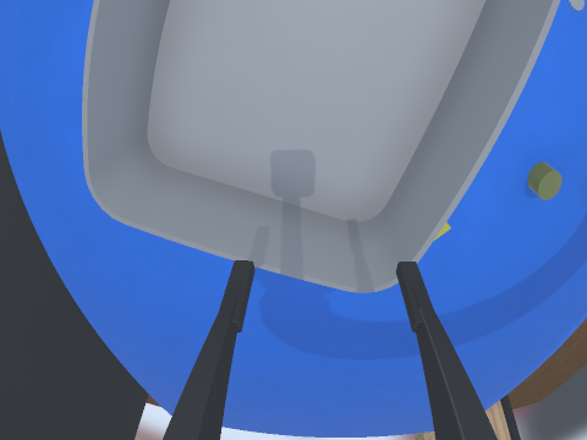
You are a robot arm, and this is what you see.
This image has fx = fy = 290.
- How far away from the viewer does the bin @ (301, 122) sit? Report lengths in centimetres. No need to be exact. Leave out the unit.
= 22
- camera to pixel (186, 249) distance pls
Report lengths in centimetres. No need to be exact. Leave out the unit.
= 31
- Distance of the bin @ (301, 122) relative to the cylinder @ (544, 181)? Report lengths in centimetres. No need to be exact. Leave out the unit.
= 23
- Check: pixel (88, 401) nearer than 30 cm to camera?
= no
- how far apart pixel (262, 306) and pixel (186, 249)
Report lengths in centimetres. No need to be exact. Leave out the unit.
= 12
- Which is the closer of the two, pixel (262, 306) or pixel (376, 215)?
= pixel (376, 215)
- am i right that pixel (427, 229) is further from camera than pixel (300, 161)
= no
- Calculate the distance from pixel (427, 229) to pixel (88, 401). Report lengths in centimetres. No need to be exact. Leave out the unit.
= 83
